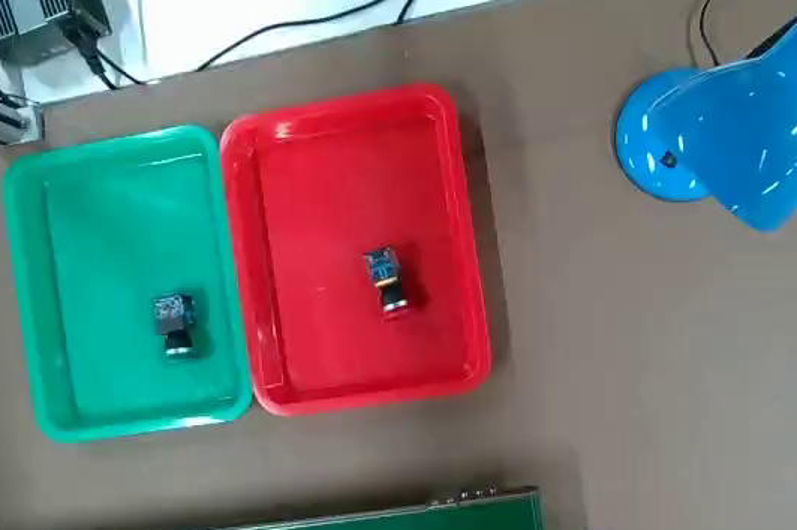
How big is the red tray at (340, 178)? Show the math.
Real size ~ 32.8 cm
Edges: (335, 101), (377, 403)
Size in the image = sqrt((377 - 335)**2 + (403 - 101)**2) = 305 px
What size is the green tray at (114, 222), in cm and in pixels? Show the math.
Real size ~ 32.7 cm
Edges: (106, 141), (147, 430)
Size in the image = sqrt((147 - 106)**2 + (430 - 141)**2) = 292 px
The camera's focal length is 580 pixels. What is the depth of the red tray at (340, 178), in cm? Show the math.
Distance from the camera = focal length * real size / size in the image = 580 * 32.8 / 305 = 62.4 cm
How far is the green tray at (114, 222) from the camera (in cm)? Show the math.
Distance from the camera = focal length * real size / size in the image = 580 * 32.7 / 292 = 65.0 cm
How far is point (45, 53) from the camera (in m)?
0.67
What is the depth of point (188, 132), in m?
0.64
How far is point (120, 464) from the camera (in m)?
0.68
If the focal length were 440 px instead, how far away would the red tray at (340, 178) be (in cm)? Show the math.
Distance from the camera = focal length * real size / size in the image = 440 * 32.8 / 305 = 47.3 cm
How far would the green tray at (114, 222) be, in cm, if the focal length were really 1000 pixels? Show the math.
Distance from the camera = focal length * real size / size in the image = 1000 * 32.7 / 292 = 112.0 cm
